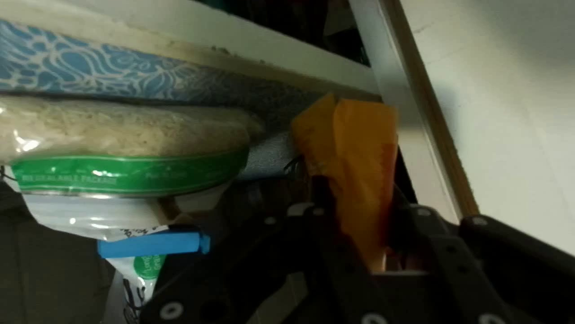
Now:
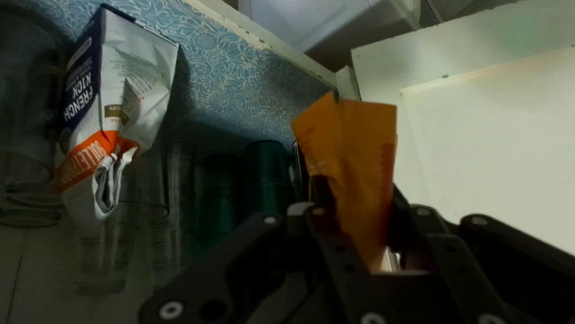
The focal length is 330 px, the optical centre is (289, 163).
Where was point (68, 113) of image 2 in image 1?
out of view
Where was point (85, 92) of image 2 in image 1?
out of view
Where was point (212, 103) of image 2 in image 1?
out of view
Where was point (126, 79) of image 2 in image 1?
out of view
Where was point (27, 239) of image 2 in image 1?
out of view
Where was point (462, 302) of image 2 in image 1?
on the gripper
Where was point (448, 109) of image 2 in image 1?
out of view
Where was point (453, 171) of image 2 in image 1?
out of view
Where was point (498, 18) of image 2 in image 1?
out of view
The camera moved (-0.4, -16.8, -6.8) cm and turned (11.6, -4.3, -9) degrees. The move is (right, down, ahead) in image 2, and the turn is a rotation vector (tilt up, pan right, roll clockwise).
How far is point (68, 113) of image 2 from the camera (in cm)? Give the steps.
Same point in image 1: out of view, so can't triangulate
Depth by eye ≈ 27.4 cm
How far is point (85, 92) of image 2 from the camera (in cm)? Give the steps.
Same point in image 1: out of view, so can't triangulate
Depth by eye ≈ 25.9 cm
